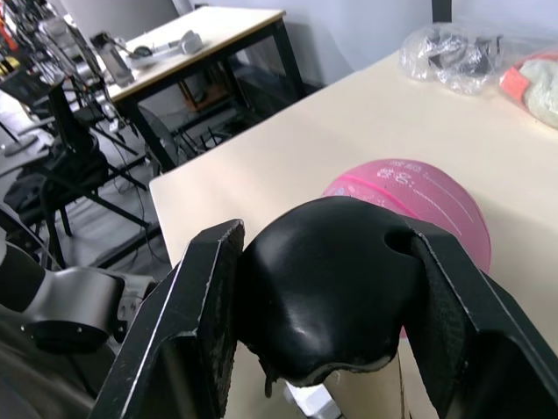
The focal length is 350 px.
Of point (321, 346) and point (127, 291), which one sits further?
point (127, 291)

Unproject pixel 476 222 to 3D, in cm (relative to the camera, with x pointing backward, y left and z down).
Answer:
(-29.4, -17.0, 1.1)

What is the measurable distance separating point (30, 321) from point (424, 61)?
0.798 m

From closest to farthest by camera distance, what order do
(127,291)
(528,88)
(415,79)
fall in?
(127,291), (528,88), (415,79)

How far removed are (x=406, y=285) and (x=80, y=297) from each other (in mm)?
353

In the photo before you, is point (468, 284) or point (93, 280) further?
point (93, 280)

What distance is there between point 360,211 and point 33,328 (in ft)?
1.153

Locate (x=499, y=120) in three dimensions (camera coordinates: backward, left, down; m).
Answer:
(-0.570, -0.370, -0.149)

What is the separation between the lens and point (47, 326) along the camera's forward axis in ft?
1.036

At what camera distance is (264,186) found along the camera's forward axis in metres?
0.659

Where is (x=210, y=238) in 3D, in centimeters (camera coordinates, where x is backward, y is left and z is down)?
(-7.9, 1.6, 0.7)

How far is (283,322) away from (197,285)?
1.9 centimetres

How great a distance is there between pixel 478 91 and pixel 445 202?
46.4cm

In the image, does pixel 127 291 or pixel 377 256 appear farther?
pixel 127 291

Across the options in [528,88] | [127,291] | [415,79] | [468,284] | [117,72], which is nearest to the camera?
[468,284]

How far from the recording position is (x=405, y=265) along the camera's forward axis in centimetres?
7.3

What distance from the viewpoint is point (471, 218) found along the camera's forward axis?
0.292 meters

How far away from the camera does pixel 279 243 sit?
80 mm

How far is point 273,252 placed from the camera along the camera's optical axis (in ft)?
0.260

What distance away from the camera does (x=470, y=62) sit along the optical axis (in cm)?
63.3

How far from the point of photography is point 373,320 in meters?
0.068

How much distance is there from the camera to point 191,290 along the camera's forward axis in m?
0.064

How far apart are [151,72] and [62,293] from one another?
51.72 inches
